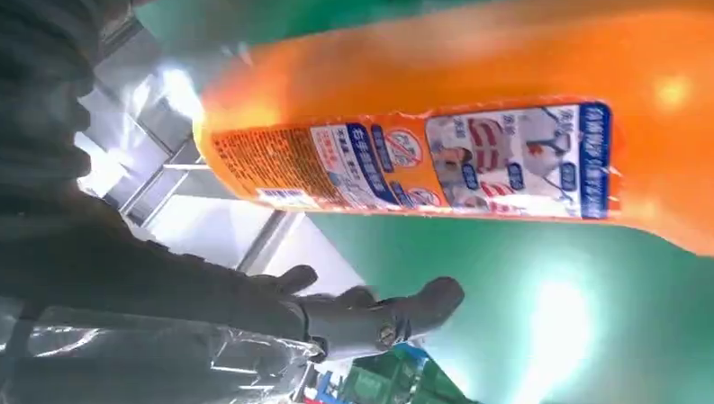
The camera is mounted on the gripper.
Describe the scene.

A large orange bottle with a printed label lies across the upper part of the view, above a shiny green surface. A dark robotic hand reaches in from the left, with clear plastic near its lower edge. Green, blue and red items are partly visible at the bottom, and there are bright lights and pale panels on the left.

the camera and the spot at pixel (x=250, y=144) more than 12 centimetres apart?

yes

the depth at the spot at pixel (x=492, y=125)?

11.4 centimetres

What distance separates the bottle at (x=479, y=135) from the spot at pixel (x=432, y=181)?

2.6 centimetres

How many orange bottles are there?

There is one orange bottle.

